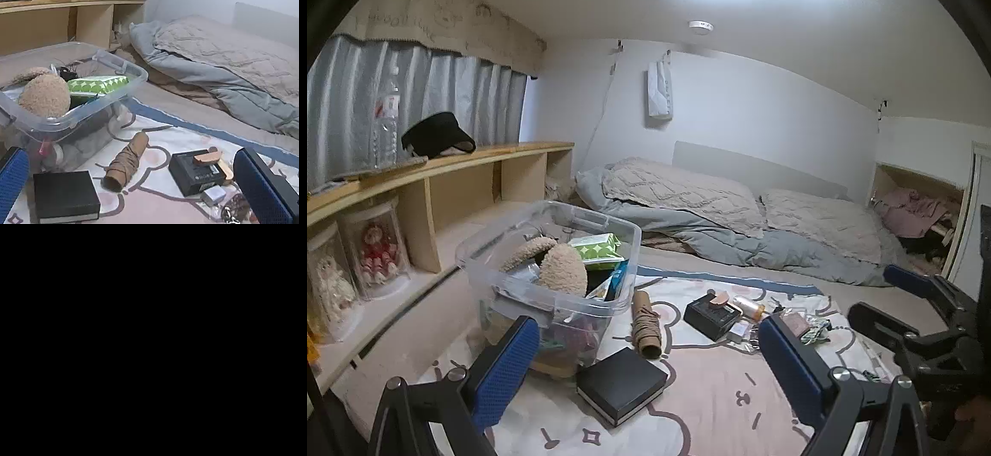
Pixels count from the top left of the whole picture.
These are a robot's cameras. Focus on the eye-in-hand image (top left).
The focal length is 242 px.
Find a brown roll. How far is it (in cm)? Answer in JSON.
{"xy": [127, 161], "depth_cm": 51.1}
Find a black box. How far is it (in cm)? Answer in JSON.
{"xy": [65, 195], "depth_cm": 37.9}
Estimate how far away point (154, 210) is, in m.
0.424
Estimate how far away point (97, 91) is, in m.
0.524
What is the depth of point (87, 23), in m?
1.310
